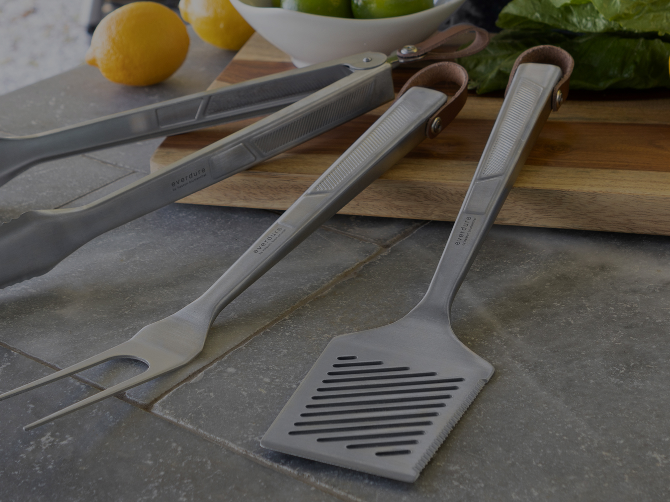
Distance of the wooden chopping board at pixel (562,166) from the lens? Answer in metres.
around 0.625 m
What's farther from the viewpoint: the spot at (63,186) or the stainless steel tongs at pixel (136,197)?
the spot at (63,186)
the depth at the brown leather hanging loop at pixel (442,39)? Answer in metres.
around 0.751 m
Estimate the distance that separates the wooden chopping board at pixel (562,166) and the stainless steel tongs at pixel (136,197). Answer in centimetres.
around 25.9 cm
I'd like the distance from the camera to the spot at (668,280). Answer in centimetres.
around 56.0 cm
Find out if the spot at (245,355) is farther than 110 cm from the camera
nope
